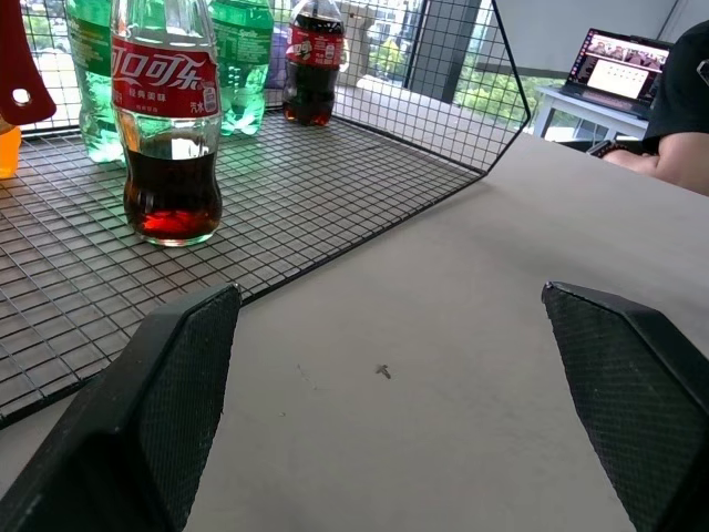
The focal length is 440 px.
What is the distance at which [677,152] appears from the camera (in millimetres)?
855

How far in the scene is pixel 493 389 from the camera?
205 millimetres

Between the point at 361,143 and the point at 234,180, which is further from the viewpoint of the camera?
the point at 361,143

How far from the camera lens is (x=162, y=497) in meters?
0.063

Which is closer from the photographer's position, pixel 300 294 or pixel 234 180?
pixel 300 294

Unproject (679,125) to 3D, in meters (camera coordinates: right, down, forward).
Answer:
(0.650, -0.287, 0.865)

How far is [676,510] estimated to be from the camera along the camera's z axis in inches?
2.42

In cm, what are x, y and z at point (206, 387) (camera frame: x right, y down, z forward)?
(-2.7, 2.2, 7.9)

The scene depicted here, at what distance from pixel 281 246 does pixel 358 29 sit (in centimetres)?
55.1

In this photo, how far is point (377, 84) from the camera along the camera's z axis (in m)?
0.751

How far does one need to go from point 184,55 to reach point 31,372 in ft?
0.519

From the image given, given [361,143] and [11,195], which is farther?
[361,143]

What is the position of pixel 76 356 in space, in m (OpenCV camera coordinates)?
(-0.113, 0.035, 0.175)

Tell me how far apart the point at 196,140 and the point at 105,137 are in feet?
0.425

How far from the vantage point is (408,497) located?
15.3 cm

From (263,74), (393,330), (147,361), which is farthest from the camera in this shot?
(263,74)

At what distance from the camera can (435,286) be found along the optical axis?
27.0 cm

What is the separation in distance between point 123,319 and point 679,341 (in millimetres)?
204

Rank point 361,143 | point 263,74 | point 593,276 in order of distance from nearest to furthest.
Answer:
point 593,276, point 263,74, point 361,143

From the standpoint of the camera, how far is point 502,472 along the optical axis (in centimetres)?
16.7

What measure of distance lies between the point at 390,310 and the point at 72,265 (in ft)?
0.552

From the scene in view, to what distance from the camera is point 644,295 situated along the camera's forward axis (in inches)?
12.18

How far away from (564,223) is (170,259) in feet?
1.078
